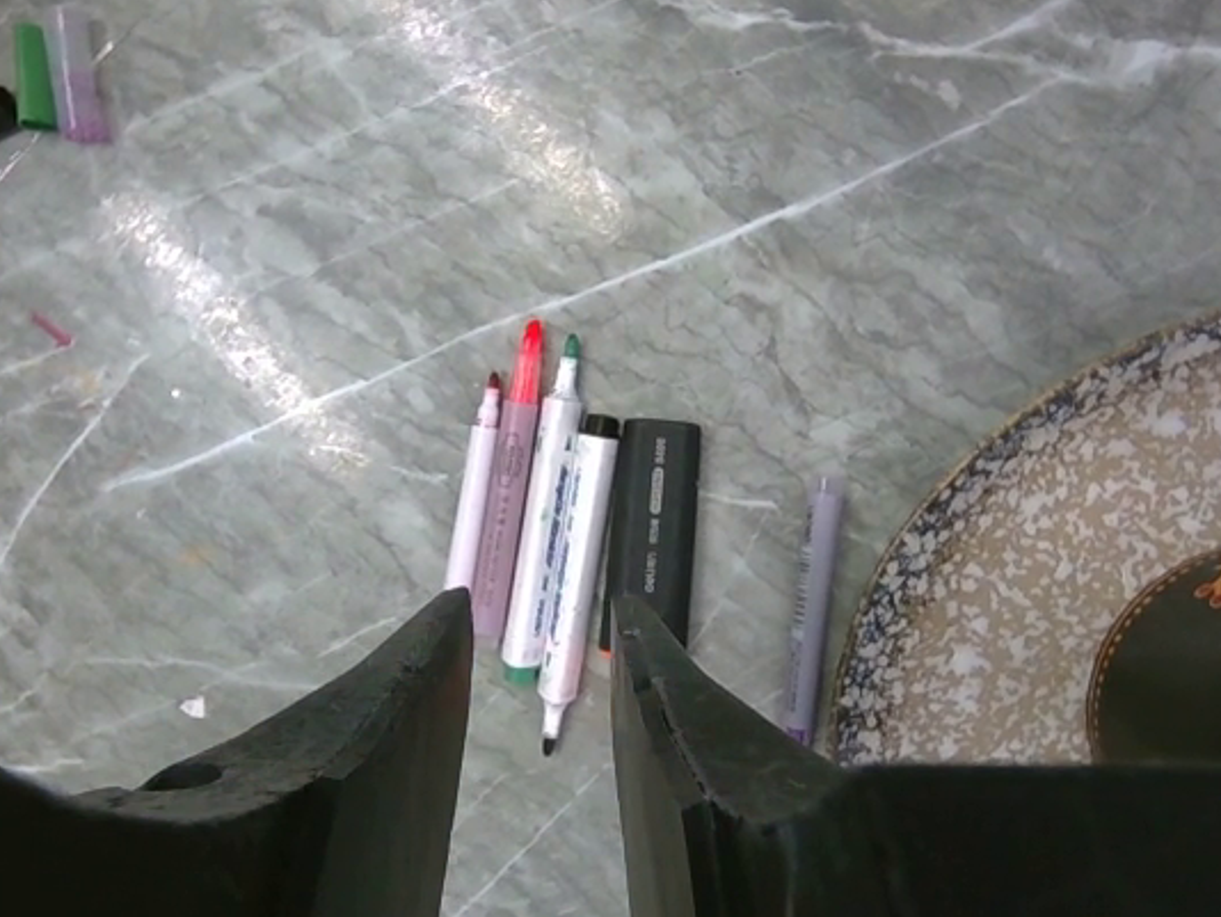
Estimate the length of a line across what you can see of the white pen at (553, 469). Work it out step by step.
Actual size ≈ 11.2 cm
Edge pixels: (517, 683), (576, 336)
Size in the image = √((576 - 517)² + (683 - 336)²) = 352 px
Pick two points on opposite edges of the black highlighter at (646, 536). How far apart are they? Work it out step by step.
Actual size ≈ 2.5 cm
Edge pixels: (611, 533), (693, 540)
Size in the image = √((693 - 611)² + (540 - 533)²) = 82 px
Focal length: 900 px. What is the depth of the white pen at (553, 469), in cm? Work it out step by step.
Distance from the camera = focal length × actual size / size in the image = 900 × 11.2 / 352 = 28.6 cm
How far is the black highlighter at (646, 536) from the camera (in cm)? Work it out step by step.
Distance from the camera = focal length × actual size / size in the image = 900 × 2.5 / 82 = 27.4 cm
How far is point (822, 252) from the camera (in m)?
0.276
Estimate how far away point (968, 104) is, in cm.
26.7
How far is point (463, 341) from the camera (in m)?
0.289
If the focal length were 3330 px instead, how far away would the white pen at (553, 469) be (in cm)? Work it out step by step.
Distance from the camera = focal length × actual size / size in the image = 3330 × 11.2 / 352 = 106.0 cm
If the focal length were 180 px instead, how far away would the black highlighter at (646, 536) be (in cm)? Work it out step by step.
Distance from the camera = focal length × actual size / size in the image = 180 × 2.5 / 82 = 5.5 cm
